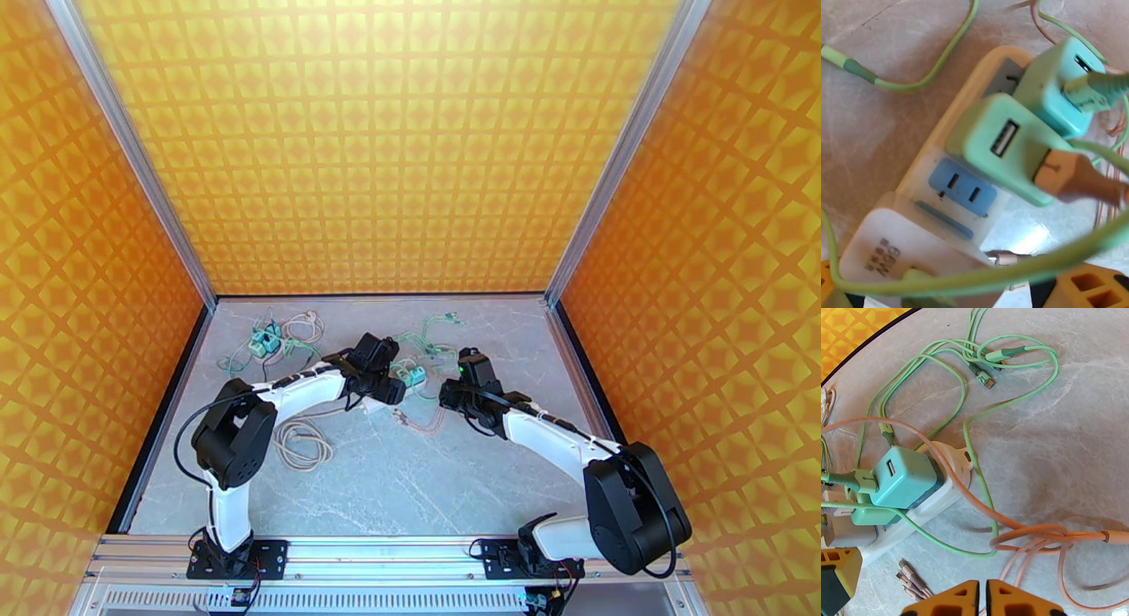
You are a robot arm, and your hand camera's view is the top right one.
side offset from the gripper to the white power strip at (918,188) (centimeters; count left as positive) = 1.4
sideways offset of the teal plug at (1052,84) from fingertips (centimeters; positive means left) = -3.7
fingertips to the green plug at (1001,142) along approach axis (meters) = 0.013
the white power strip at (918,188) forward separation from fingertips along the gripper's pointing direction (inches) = 1.4
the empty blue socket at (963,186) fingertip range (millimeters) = 40
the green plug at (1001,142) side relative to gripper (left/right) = right
